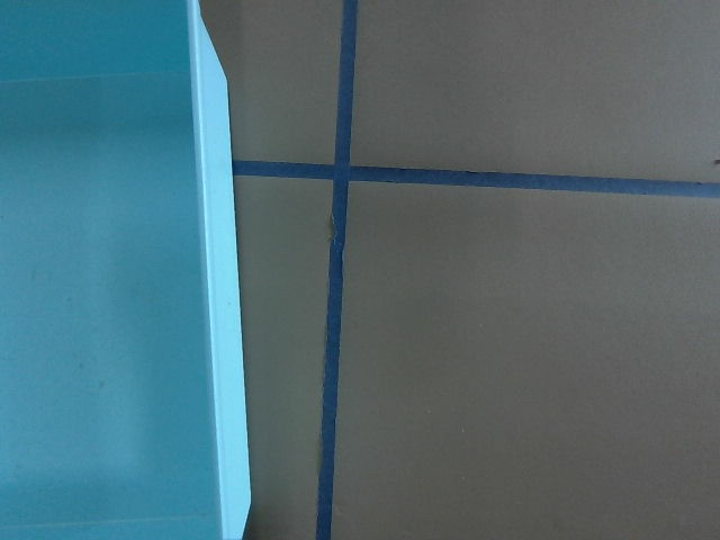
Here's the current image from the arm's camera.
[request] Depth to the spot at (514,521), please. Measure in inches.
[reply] 14.2 in.
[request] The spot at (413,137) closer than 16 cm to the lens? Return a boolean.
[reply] False
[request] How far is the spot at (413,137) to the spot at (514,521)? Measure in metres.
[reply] 0.276 m.
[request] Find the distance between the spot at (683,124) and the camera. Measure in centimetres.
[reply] 36.4 cm.
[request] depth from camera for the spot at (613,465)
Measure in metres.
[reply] 0.363 m.
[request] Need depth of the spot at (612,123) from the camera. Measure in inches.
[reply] 14.3 in.
